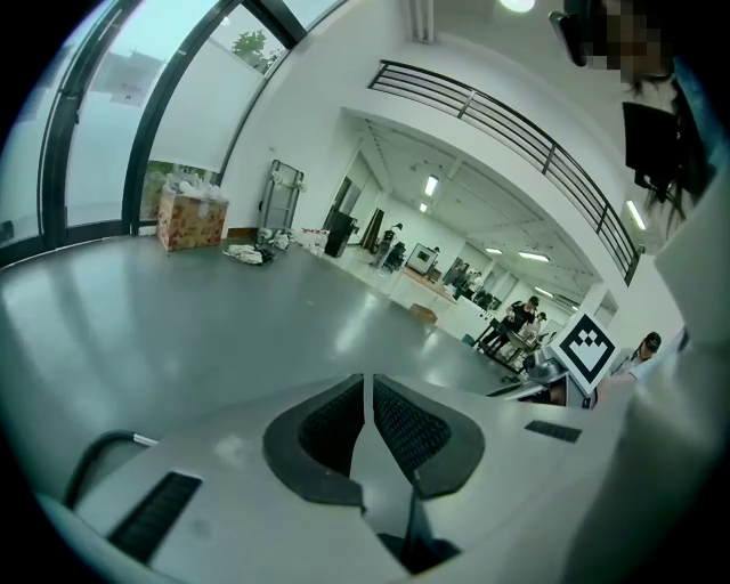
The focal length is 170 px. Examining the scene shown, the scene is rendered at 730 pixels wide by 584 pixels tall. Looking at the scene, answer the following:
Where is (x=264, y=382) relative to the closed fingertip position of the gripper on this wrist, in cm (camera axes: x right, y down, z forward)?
(-50.8, 37.8, 59.2)

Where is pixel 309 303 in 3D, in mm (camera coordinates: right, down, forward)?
(-514, 96, 1475)

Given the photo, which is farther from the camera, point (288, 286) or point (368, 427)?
point (288, 286)

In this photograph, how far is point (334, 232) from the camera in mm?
3898

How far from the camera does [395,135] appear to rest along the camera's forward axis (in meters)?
2.516

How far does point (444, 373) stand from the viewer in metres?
1.485

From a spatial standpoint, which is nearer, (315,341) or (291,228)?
(315,341)

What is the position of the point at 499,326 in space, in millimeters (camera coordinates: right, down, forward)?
(2124, 548, 2383)

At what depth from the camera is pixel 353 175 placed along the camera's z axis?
12.791ft

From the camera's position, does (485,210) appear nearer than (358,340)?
No

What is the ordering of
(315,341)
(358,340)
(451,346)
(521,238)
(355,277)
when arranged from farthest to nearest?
(521,238), (355,277), (451,346), (358,340), (315,341)

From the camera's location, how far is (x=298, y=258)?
2239 millimetres

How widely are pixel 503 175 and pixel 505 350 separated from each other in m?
2.854

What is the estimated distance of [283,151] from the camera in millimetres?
1665

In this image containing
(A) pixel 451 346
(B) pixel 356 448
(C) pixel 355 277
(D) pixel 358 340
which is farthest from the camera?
(C) pixel 355 277

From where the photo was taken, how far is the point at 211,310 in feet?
2.785

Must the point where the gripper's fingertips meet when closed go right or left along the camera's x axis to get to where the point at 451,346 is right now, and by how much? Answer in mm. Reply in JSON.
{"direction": "right", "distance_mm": 1103}

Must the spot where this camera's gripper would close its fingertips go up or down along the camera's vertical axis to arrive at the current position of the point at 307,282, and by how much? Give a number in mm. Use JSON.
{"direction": "up", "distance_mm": 170}

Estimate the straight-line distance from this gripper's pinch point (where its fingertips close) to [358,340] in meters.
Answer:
1.298

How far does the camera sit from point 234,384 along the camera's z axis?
1.996 feet

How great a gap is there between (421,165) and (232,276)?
13.510 ft

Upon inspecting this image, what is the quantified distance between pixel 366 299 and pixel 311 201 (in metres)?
2.090

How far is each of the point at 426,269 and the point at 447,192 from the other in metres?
2.457

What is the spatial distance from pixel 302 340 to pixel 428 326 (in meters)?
1.823

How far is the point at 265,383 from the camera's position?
70.0 centimetres

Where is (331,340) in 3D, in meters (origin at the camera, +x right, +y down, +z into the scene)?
(-0.266, 0.345, 1.213)

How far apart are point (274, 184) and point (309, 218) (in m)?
1.238
